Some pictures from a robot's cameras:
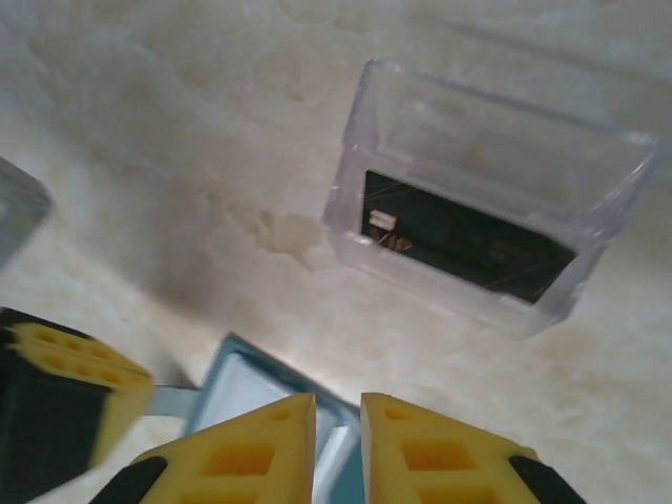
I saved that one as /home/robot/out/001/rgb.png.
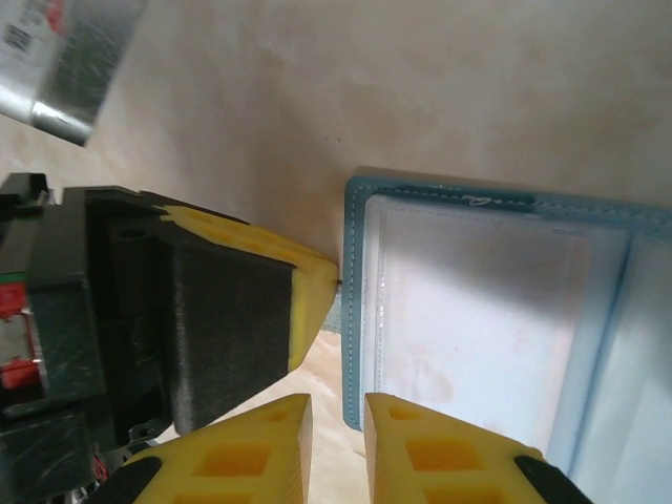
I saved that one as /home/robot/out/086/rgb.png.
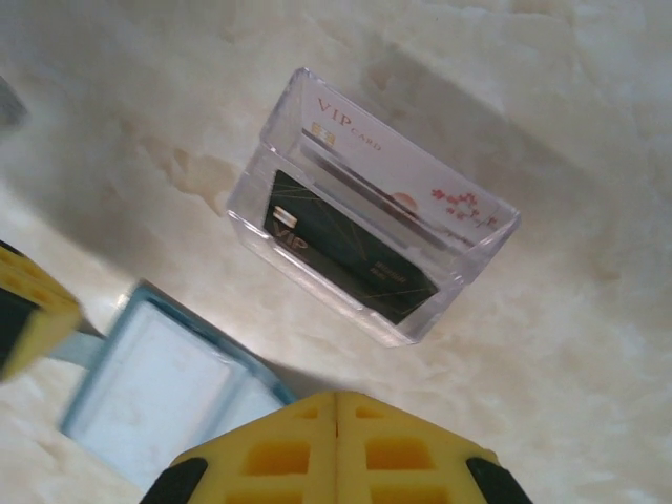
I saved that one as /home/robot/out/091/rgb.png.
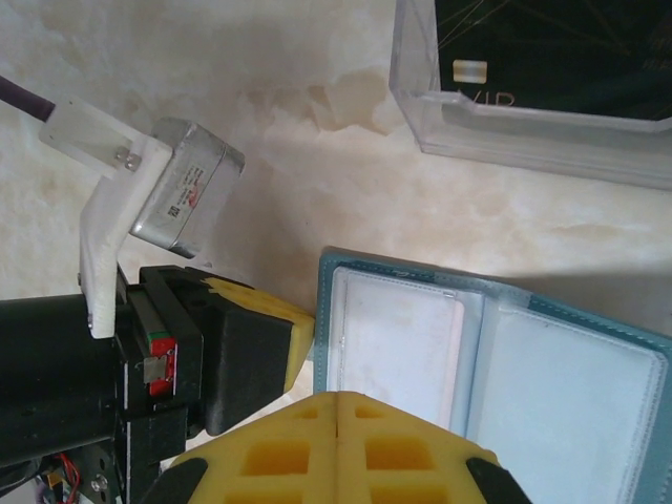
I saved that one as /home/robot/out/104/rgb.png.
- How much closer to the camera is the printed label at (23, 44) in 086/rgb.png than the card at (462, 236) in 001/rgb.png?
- 10.1 cm
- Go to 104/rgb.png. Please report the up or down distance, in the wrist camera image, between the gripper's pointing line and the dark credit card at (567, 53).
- Up: 7.4 cm
